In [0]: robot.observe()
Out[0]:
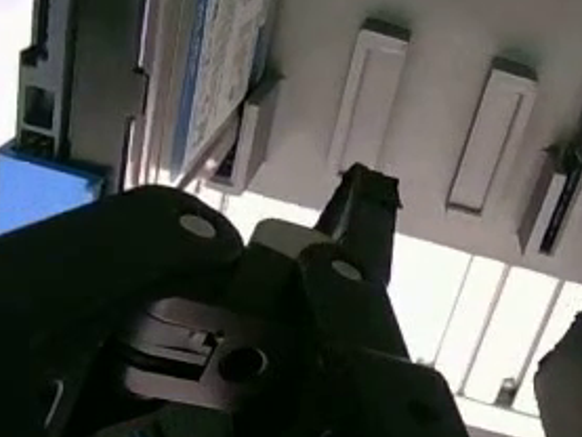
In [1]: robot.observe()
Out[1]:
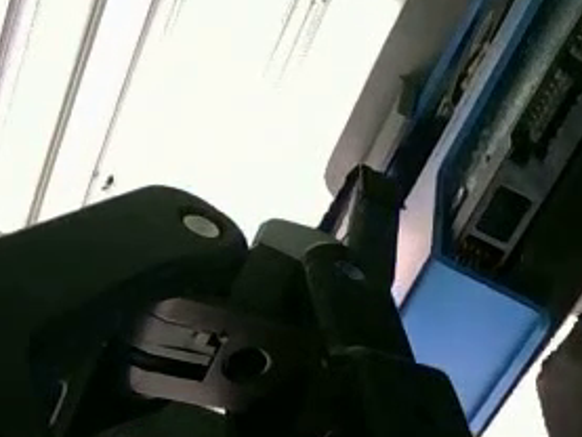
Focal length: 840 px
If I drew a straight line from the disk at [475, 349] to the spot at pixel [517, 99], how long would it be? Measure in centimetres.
The segment joining the disk at [475, 349] and the spot at pixel [517, 99] has a length of 3.9 cm.

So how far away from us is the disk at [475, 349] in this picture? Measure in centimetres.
The z-distance from the camera to the disk at [475, 349] is 12.6 cm.

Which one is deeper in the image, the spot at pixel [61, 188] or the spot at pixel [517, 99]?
Checking the spot at pixel [517, 99] against the spot at pixel [61, 188], the farther from the camera turns out to be the spot at pixel [61, 188].

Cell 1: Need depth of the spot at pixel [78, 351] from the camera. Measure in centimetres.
Seen from the camera, the spot at pixel [78, 351] lies at a depth of 8.8 cm.

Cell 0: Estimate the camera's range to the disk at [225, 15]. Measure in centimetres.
The camera is separated from the disk at [225, 15] by 22.4 cm.

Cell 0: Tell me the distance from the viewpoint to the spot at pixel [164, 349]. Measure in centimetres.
The spot at pixel [164, 349] lies at roughly 10.6 cm from the camera.

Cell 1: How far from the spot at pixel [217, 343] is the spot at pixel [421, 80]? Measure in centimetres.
The distance of the spot at pixel [421, 80] from the spot at pixel [217, 343] is about 18.0 cm.

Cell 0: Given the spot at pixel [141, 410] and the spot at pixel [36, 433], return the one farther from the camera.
Between the spot at pixel [141, 410] and the spot at pixel [36, 433], the greater distance from the camera belongs to the spot at pixel [141, 410].

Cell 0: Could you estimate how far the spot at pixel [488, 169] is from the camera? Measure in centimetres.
The spot at pixel [488, 169] appears at a camera distance of 30.5 cm.

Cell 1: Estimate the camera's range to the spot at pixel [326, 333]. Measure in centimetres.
The camera sees the spot at pixel [326, 333] at a depth of 9.8 cm.

